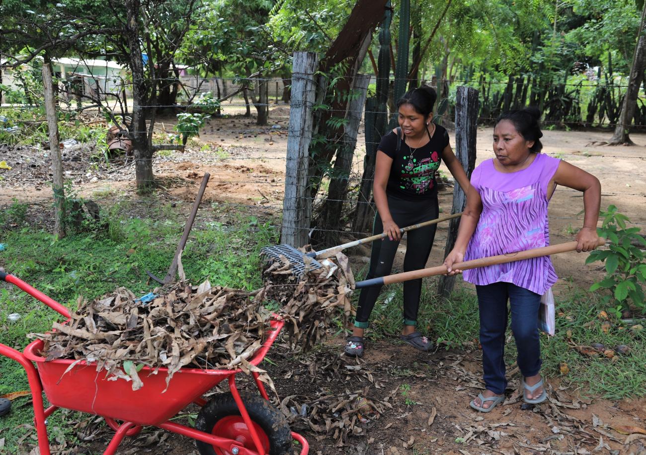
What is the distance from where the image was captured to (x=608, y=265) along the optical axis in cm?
368

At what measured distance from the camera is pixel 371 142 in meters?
4.76

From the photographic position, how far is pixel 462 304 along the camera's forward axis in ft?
13.8

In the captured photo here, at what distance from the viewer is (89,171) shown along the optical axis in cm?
859

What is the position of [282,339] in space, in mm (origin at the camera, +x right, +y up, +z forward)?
(-311, -847, 3877)

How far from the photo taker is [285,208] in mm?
4434

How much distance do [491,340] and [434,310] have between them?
43.2 inches

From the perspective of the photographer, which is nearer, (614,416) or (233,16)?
(614,416)

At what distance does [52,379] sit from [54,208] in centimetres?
416

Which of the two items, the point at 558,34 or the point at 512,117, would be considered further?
the point at 558,34

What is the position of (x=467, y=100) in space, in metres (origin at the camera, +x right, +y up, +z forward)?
(1.11, 0.97, 3.91)

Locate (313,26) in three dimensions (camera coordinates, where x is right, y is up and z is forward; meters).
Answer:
(-0.11, 2.24, 5.71)

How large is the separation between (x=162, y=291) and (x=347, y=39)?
2728 mm

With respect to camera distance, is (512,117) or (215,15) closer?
(512,117)

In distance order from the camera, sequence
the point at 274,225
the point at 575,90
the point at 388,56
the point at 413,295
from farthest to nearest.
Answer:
1. the point at 575,90
2. the point at 274,225
3. the point at 388,56
4. the point at 413,295

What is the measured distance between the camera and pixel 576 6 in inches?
596

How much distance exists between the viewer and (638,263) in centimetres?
376

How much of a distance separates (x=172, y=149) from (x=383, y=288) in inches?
163

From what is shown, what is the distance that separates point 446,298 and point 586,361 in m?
1.15

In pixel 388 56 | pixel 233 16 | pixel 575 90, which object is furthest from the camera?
pixel 575 90

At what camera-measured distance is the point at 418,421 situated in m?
3.04

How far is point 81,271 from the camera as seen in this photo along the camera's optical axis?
4.59 meters

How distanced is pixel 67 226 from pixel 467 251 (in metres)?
4.30
